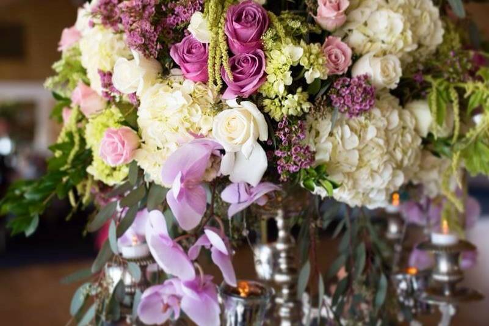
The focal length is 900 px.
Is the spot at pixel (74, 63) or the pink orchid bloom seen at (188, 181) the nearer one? the pink orchid bloom seen at (188, 181)
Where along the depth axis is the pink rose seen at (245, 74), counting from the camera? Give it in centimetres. 108.5 cm
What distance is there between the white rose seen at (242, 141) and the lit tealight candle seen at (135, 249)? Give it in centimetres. 26.4 cm
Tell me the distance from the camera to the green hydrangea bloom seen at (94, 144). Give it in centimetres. 122.4 cm
